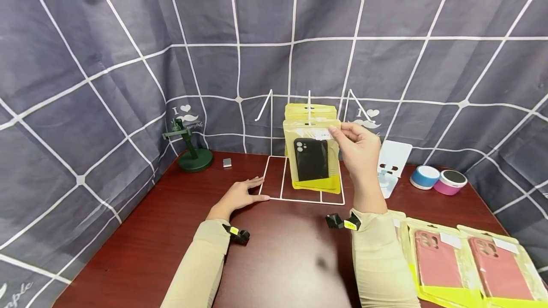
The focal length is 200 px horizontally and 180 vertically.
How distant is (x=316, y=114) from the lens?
480mm

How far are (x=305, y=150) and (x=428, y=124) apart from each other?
412 millimetres

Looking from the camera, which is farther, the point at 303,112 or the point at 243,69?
the point at 243,69

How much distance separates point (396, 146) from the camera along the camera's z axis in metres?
0.572

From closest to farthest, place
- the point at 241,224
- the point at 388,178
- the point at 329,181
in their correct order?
the point at 329,181
the point at 241,224
the point at 388,178

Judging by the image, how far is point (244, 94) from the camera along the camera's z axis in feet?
2.037

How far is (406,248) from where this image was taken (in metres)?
0.481

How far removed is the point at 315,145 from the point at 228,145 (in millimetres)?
435

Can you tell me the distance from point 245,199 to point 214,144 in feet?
1.099

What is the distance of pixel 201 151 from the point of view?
783mm

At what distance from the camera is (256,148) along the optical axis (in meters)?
0.778

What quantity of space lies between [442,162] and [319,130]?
1.851 feet

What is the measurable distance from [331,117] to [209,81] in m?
0.411

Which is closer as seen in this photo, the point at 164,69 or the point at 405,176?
the point at 164,69

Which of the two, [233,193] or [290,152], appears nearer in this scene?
[290,152]

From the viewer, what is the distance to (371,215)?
0.350m

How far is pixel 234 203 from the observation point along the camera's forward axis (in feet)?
1.800

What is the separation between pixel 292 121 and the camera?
17.21 inches

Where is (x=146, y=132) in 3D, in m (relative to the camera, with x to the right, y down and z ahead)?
(-0.353, -0.067, 0.575)

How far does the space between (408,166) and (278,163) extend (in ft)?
1.525

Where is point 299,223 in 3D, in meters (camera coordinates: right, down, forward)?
(0.078, 0.207, 0.547)

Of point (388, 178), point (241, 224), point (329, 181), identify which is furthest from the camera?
point (388, 178)

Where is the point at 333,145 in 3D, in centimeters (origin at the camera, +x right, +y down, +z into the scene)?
(13.2, -1.9, 42.9)
